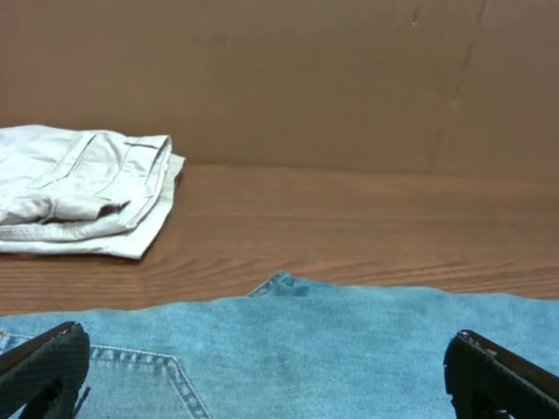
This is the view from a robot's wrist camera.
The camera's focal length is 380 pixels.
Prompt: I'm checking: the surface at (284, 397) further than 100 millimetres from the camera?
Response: yes

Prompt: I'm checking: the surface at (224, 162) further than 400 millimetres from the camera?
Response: yes

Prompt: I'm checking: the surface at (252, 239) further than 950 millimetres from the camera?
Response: no

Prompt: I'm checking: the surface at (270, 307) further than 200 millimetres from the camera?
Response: yes

